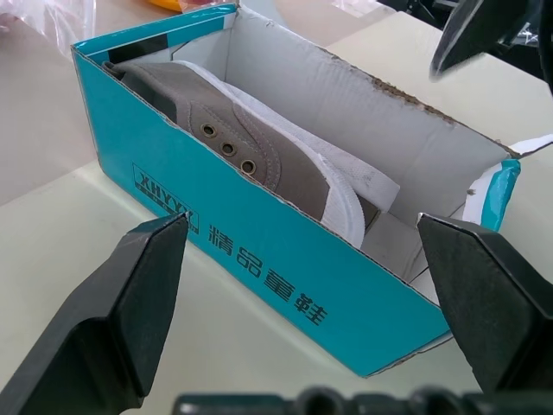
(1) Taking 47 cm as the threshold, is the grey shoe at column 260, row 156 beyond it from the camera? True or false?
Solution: False
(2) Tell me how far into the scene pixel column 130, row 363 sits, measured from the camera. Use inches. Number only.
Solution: 2.5
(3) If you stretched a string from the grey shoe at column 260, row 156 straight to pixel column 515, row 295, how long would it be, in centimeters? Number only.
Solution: 14.4
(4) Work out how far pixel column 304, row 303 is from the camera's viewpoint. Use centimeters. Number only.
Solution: 17.7
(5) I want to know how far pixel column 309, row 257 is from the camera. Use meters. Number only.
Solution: 0.150
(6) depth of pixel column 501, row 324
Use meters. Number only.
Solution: 0.067
